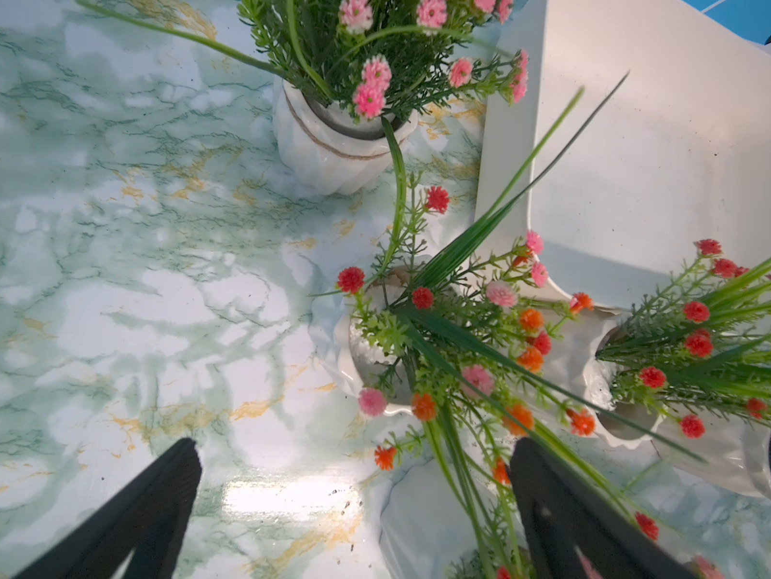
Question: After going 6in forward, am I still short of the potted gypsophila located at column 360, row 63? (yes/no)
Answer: No

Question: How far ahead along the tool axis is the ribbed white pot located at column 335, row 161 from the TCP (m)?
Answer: Close to 0.139m.

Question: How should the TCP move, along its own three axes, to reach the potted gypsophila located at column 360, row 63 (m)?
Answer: It's 0.004m to the right, 0.099m up and 0.076m forward in the gripper's frame.

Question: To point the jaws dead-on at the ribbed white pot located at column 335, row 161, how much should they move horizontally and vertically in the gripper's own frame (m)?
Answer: The sideways and vertical offset from the gripper's axis to the ribbed white pot located at column 335, row 161 is 0.008m to the left and 0.056m up.

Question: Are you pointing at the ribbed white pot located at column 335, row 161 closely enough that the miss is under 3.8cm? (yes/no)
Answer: No

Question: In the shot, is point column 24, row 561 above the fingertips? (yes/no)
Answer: No.

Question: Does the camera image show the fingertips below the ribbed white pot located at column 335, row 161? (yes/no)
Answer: Yes.

